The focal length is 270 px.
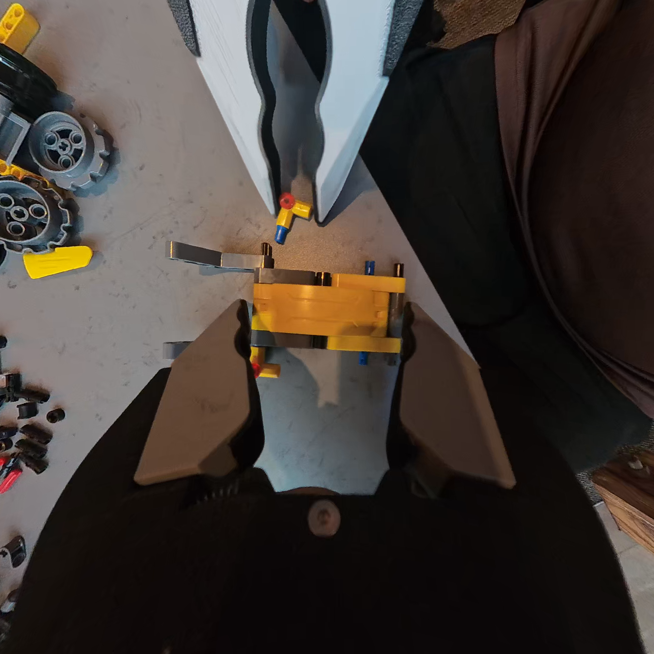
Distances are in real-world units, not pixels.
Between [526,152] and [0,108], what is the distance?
12.91 inches

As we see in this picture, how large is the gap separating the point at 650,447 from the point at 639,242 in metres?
1.089

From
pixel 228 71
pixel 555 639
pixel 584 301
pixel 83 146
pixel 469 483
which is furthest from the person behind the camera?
pixel 584 301

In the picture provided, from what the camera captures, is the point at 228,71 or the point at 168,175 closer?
the point at 228,71

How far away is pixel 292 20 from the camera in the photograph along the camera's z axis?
0.501 ft

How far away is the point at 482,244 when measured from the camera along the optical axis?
0.238 metres

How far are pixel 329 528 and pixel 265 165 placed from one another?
13.6 cm

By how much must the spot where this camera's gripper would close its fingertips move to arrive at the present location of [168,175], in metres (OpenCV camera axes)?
(-0.089, -0.070, 0.001)

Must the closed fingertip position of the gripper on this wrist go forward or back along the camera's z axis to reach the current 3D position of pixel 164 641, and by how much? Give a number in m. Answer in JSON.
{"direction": "back", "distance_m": 0.115}

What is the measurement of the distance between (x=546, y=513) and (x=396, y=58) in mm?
135

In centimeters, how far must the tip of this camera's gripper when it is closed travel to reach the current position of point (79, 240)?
14.6

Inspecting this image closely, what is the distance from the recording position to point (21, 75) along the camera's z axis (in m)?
0.132

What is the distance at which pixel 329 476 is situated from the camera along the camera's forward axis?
0.159 metres

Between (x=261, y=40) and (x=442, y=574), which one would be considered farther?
(x=261, y=40)

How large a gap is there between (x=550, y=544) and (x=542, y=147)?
271 millimetres

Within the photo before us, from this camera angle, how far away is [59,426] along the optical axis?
0.537ft

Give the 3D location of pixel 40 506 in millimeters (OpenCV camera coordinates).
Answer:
(-174, 109, 166)

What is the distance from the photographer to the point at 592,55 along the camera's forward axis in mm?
187

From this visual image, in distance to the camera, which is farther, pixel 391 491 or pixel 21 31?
pixel 21 31

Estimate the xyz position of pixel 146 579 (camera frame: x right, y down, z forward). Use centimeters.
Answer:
(-2.8, 3.9, 4.3)

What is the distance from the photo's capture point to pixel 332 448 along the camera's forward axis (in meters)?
0.158

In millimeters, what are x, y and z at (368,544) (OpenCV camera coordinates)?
(7, 37, 47)

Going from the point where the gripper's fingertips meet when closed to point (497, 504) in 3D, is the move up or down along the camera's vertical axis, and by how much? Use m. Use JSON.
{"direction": "down", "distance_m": 0.051}

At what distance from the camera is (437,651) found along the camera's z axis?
0.037 m

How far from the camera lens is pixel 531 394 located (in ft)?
0.861

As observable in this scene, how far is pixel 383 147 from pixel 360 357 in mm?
198

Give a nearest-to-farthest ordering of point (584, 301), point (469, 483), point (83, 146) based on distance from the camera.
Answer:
point (469, 483) → point (83, 146) → point (584, 301)
